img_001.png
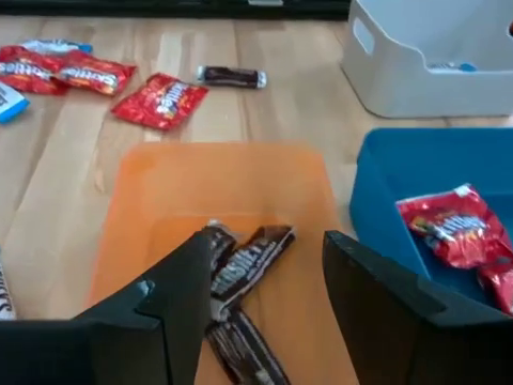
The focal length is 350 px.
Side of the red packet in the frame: left.
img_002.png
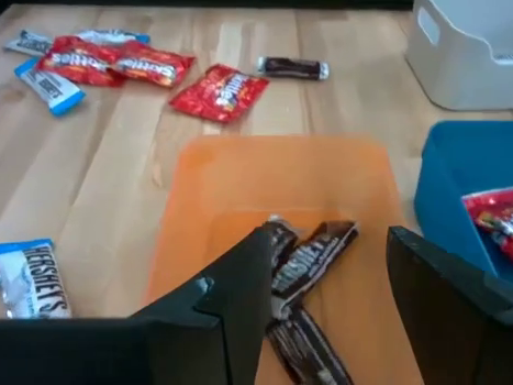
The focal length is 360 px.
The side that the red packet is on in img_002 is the left.
